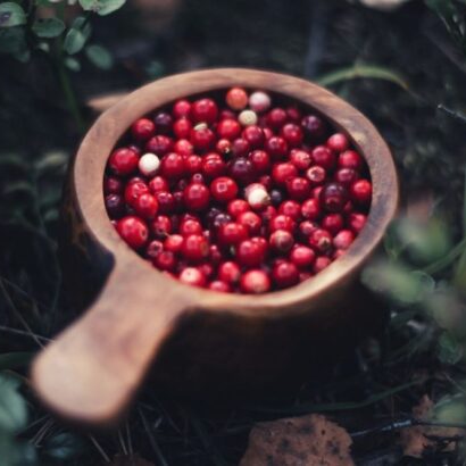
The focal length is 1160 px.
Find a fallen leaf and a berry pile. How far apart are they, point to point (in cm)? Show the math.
Fallen leaf: at (427, 433), depth: about 36.6 cm
Berry pile: at (238, 192), depth: about 37.1 cm
Gap across the image: about 9.7 cm
Depth gap = 37.1 - 36.6 = 0.5 cm
Straight-line distance = sqrt(gap across the image^2 + depth gap^2) = sqrt(9.7^2 + 0.5^2) = 9.7 cm
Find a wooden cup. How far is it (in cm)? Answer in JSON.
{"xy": [192, 314], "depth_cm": 32.0}
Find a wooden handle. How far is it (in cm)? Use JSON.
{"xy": [107, 349], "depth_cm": 30.7}
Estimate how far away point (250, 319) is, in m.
0.322
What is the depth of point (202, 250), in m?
0.346
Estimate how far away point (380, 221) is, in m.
0.344
